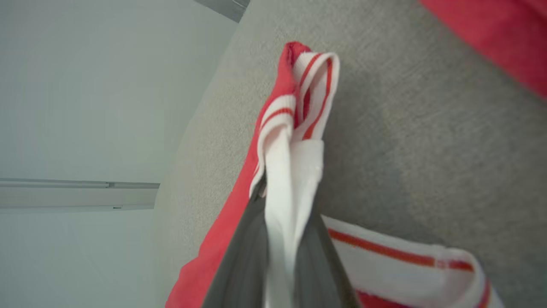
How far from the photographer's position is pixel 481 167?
7.0 centimetres

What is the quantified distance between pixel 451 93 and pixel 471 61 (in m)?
0.012

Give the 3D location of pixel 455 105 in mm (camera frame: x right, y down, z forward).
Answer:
(67, -17, 75)

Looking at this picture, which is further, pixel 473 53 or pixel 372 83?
pixel 372 83

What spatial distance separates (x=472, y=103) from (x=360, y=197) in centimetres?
5.6

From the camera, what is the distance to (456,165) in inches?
2.95

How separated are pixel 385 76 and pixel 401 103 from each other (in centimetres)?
1.5

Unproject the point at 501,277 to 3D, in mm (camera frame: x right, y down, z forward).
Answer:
(76, 42, 65)

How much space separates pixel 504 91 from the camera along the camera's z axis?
0.065 m

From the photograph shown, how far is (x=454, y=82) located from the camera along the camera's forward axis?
0.075m

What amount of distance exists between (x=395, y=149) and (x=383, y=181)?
0.015 m

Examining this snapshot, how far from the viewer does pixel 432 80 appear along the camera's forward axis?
0.264ft

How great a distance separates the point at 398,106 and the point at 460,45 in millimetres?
29

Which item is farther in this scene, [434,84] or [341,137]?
[341,137]

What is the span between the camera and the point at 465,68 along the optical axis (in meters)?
0.073

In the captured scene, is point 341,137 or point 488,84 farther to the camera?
point 341,137

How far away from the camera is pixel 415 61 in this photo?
0.085 metres

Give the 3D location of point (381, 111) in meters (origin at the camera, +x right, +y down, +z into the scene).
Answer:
(0.050, -0.018, 0.095)

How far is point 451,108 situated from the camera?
0.076m

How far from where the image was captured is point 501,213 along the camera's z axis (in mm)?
66
